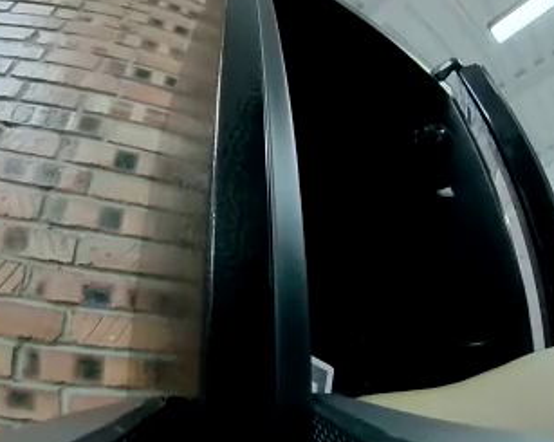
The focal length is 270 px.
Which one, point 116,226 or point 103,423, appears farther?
point 116,226

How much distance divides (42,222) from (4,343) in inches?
7.54

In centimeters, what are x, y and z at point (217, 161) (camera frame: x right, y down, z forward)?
(-2.3, -2.3, 10.3)

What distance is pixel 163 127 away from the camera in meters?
0.513

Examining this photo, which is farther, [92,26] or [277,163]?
[92,26]

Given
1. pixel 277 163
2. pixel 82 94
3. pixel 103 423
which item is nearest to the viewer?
pixel 103 423

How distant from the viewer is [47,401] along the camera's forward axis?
0.244m

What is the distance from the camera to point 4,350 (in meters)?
0.236

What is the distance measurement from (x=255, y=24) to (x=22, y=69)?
58.6 centimetres

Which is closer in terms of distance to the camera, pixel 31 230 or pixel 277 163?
pixel 277 163

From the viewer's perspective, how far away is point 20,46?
39.8cm

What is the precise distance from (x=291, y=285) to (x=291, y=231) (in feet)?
0.066

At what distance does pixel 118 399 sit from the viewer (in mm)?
301

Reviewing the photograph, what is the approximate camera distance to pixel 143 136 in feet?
1.584

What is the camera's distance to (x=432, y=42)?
6.874ft

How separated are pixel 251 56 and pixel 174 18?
78.7 centimetres

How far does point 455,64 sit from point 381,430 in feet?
1.661

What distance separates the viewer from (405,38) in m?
2.060

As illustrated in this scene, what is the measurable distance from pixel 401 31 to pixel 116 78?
94.50 inches

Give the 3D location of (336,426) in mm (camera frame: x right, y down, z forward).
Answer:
(21, 63, 71)

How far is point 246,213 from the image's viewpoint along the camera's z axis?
0.321 ft

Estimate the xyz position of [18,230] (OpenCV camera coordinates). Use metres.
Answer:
(-0.386, 0.002, 0.305)

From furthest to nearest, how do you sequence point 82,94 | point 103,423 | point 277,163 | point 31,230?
1. point 82,94
2. point 31,230
3. point 277,163
4. point 103,423
